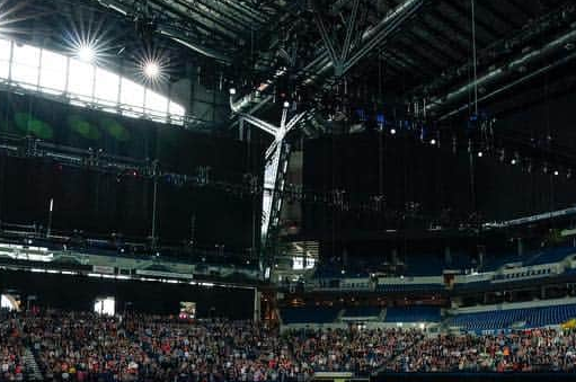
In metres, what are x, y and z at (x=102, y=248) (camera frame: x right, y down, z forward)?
(-11.56, 3.61, 35.54)

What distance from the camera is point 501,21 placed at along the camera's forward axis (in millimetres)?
28235

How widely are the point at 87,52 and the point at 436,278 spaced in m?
30.1

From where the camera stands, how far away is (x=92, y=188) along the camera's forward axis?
38.2 m

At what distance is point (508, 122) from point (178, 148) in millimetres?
21708

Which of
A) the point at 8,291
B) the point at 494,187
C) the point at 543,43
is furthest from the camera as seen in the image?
the point at 494,187

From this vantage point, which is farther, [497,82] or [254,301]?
[254,301]

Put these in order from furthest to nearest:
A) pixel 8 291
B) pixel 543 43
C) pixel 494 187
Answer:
pixel 494 187 > pixel 8 291 > pixel 543 43

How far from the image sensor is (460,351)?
111 ft

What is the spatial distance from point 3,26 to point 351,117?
64.2ft

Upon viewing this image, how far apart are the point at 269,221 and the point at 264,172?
3856 mm

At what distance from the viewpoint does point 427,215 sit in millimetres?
37081

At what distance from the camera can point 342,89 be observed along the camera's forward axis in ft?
90.9

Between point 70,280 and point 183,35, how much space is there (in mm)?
17397

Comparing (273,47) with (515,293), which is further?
(515,293)

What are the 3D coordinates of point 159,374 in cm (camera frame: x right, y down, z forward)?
(-575, 822, 2501)

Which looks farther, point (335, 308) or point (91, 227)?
point (335, 308)

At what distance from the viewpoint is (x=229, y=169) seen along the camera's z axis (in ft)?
139

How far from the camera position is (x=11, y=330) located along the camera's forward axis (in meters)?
27.1

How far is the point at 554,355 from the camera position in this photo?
28.9 meters

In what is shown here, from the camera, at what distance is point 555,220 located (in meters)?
41.7

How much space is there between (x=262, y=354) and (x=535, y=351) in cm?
1450

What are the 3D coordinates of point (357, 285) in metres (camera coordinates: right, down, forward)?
(5.26, 7.30, 44.21)
